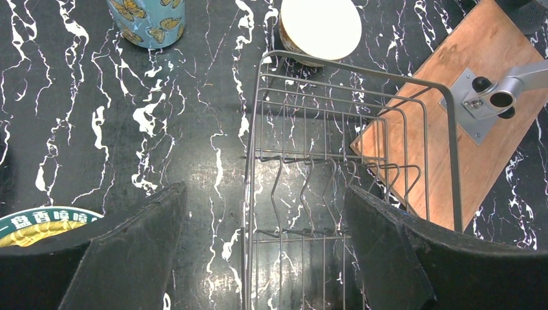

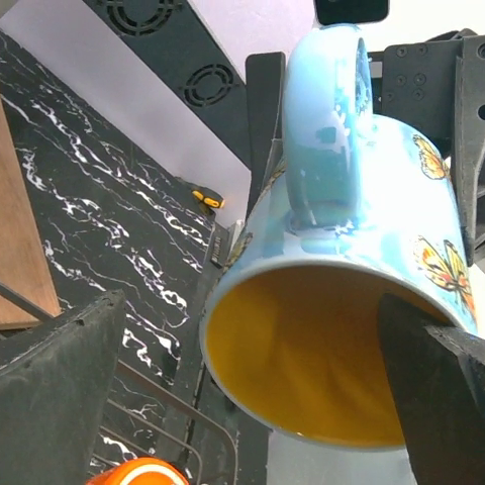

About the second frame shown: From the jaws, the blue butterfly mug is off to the right as seen in the photo.
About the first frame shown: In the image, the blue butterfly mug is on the left.
